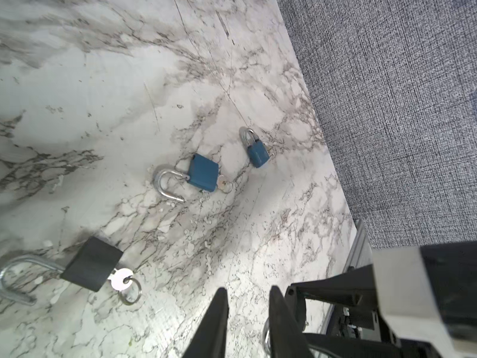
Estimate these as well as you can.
With the blue padlock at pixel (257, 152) as the goal, is the required motion of the marble to the left or to the right in the image?
Answer:
Right.
i'm wondering: would 32 cm forward take the fingertips past the marble? Reply YES or NO.
Answer:
YES.
Does the marble have to move farther from or closer to the camera to get to the blue padlock?
Answer:
Farther.
